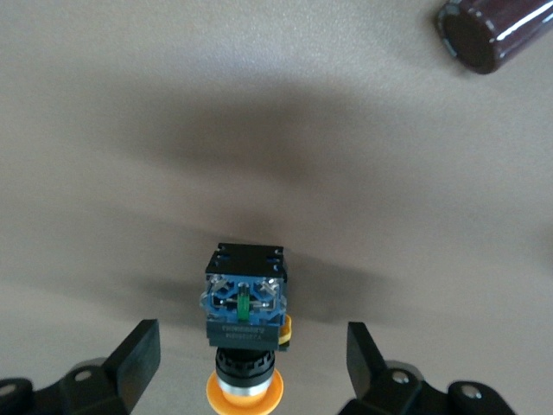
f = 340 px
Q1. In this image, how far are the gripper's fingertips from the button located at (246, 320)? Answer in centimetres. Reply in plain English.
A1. The gap from the gripper tips to the button located at (246, 320) is around 2.2 centimeters.

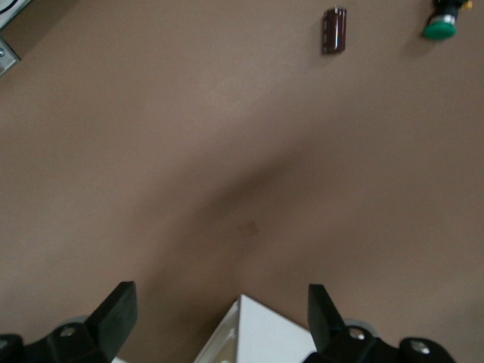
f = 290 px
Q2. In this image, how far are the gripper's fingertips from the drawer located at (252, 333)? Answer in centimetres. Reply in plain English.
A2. The gap from the gripper tips to the drawer located at (252, 333) is around 31.8 centimeters.

